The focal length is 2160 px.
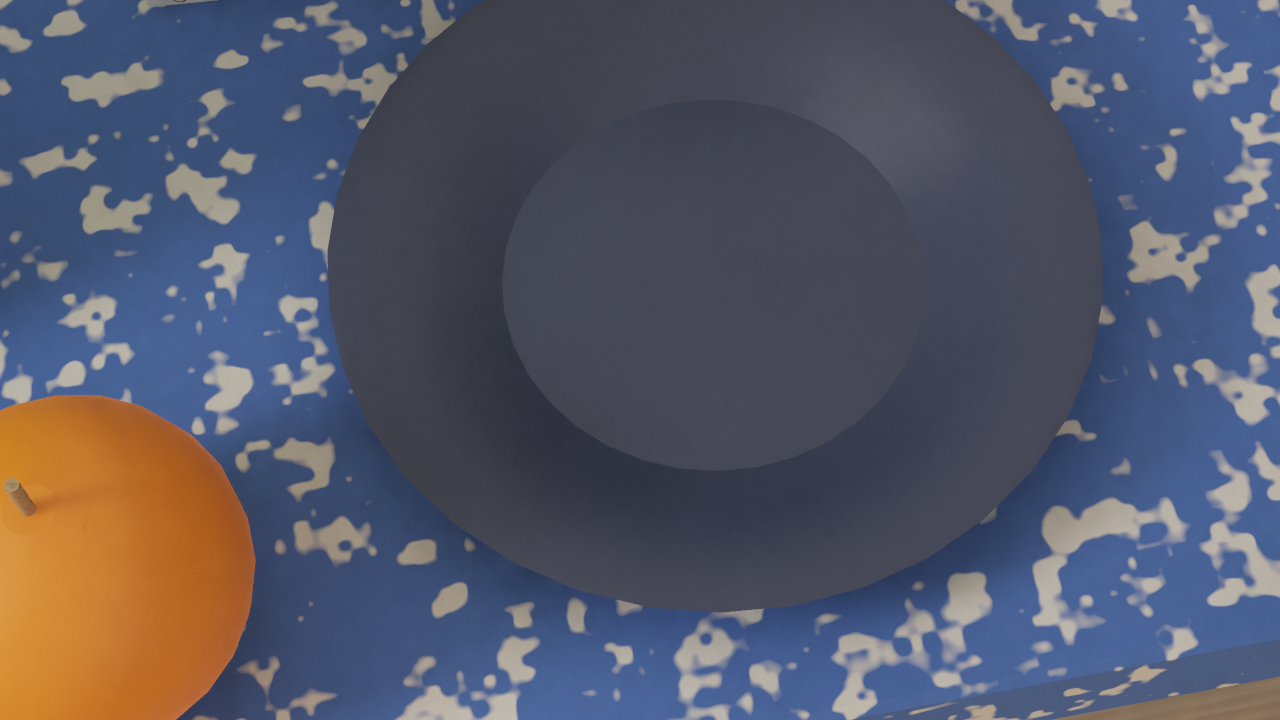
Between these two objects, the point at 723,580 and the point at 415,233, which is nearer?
the point at 723,580

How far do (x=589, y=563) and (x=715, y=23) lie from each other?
0.125m

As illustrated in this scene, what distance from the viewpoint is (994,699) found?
15.89 inches

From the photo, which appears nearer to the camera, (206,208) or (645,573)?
(645,573)

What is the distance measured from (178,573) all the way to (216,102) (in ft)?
0.441

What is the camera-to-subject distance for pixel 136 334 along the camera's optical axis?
434 millimetres

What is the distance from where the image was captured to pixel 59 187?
1.477 ft

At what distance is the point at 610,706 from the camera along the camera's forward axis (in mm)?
398

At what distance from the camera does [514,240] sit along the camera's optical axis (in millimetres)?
438

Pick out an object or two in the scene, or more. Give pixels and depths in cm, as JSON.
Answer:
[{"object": "plate", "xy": [715, 288], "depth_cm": 43.2}]

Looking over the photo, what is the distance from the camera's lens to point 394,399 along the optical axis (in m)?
0.409

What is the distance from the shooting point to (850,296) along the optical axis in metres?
0.430

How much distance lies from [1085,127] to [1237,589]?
10.4 centimetres

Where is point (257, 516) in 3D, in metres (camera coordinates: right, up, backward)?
(-0.074, -0.030, -0.416)

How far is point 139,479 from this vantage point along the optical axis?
1.186ft

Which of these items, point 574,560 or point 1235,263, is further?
point 1235,263

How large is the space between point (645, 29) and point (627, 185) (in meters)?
0.034

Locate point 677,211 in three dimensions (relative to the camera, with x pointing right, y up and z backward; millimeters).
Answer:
(8, 30, -440)
